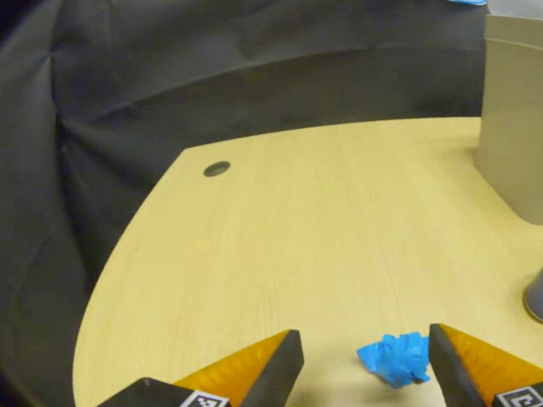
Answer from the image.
- what is distance of the light wood-grain table at <294, 240> to the camera
Measure in inches.
= 13.4
- Which is farther from the spot the photo was taken from, point <401, 318> or point <397, 363>?
= point <401, 318>
- depth of point <475, 144>
Measure in inches.
= 16.8
- how far is the light wood-grain table at <294, 240> from point <410, 30> in real life
Measure in inches.
= 25.6
- Need depth of point <410, 30> from the camera. Measure in inches.
= 20.3
